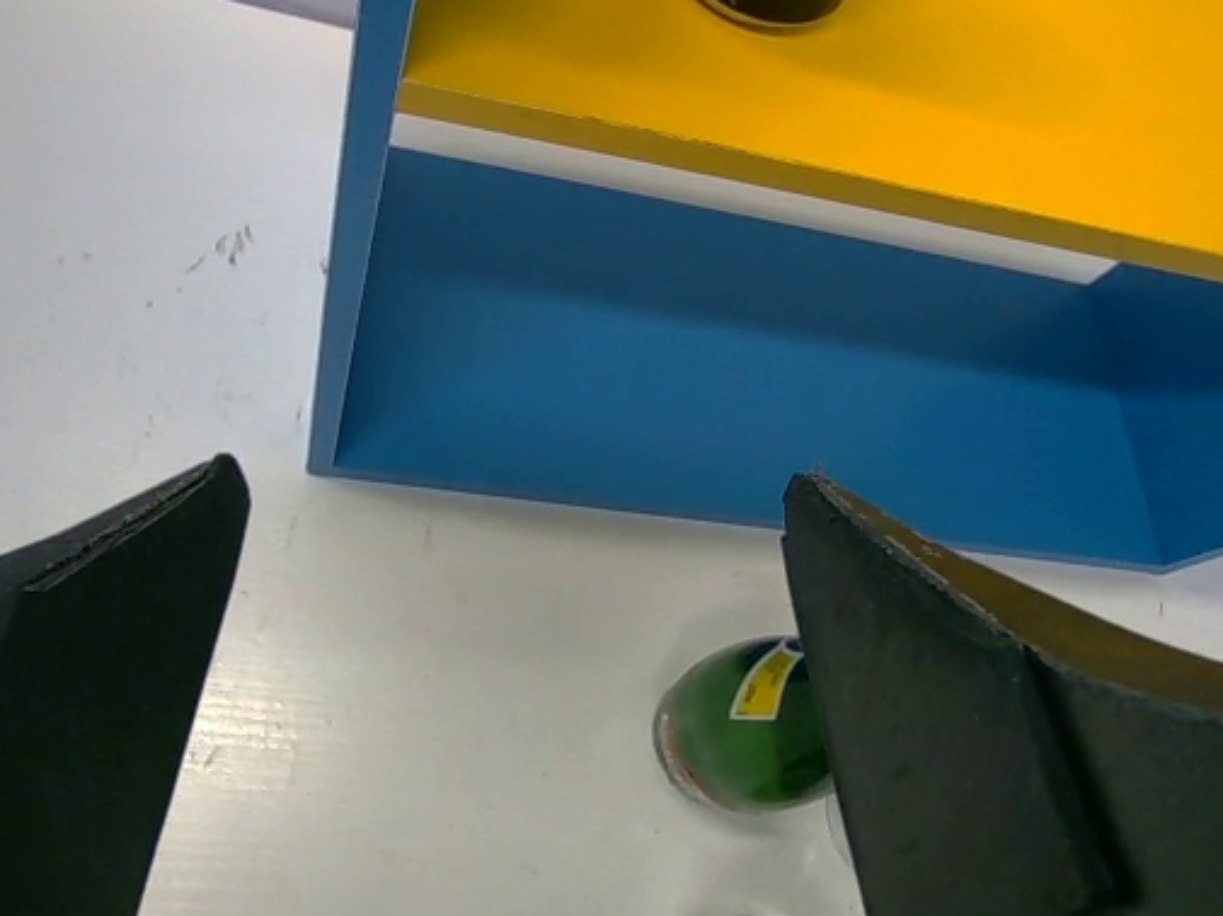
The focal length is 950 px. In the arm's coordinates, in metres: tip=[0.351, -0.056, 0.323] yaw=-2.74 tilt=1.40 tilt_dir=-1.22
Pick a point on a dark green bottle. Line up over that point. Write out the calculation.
Dark green bottle: at (737, 728)
Going straight down, the gripper lands at: (339, 753)
Gap right in the image ~ 0.143 m
Gap up in the image ~ 0.004 m
Image right, in the arm's axes = (cos(yaw), sin(yaw)) = (cos(-2.74), sin(-2.74)) = (-0.920, -0.391)
Image up, in the arm's axes = (-sin(yaw), cos(yaw)) = (0.391, -0.920)
Move = gap right * image right + gap up * image up = 0.143 * (-0.920, -0.391) + 0.004 * (0.391, -0.920) = (-0.130, -0.060) m
Target = tip + move = (0.351, -0.056) + (-0.130, -0.060) = (0.221, -0.116) m
Length of the move = sqrt((-0.130)**2 + (-0.060)**2) = 0.143 m
Lined up before moving (within 0.02 m)? 0.143 >= 0.02, so no
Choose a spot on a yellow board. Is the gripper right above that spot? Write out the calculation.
Yellow board: at (1076, 54)
Going straight down, the gripper lands at: (339, 753)
Gap right in the image ~ 0.189 m
Gap up in the image ~ 0.184 m
Image right, in the arm's axes = (cos(yaw), sin(yaw)) = (cos(-2.74), sin(-2.74)) = (-0.920, -0.391)
Image up, in the arm's axes = (-sin(yaw), cos(yaw)) = (0.391, -0.920)
Move = gap right * image right + gap up * image up = 0.189 * (-0.920, -0.391) + 0.184 * (0.391, -0.920) = (-0.102, -0.243) m
Target = tip + move = (0.351, -0.056) + (-0.102, -0.243) = (0.249, -0.299) m
Length of the move = sqrt((-0.102)**2 + (-0.243)**2) = 0.264 m
Lined up (within 0.02 m)? 0.264 >= 0.02, so no
